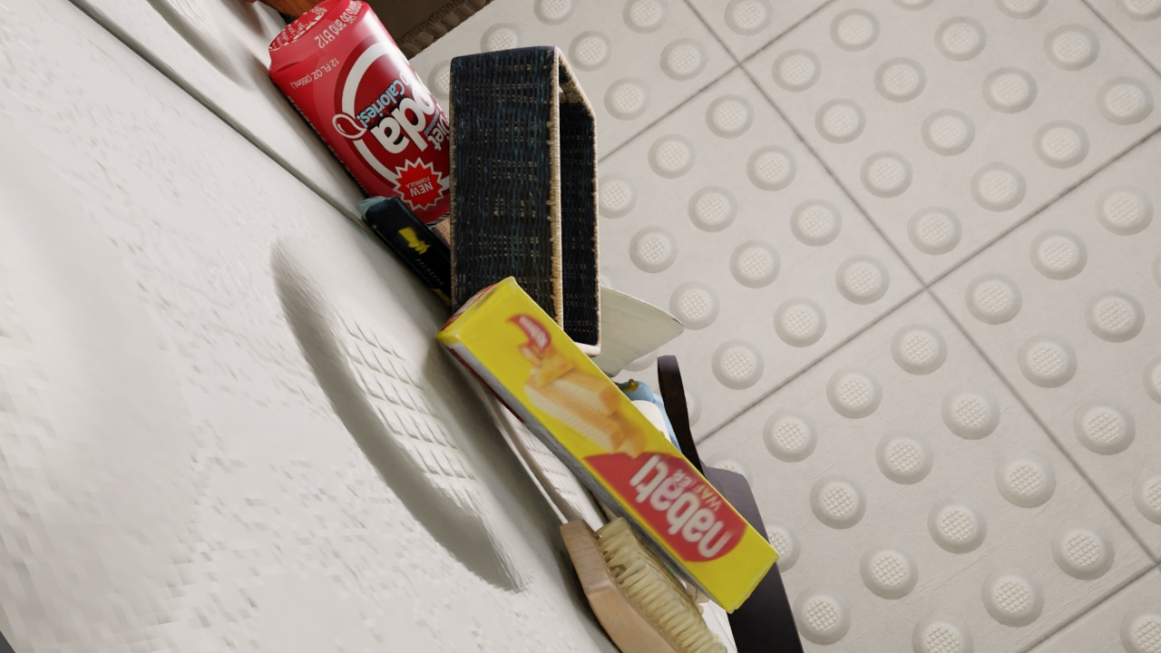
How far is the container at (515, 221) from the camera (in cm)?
56.2
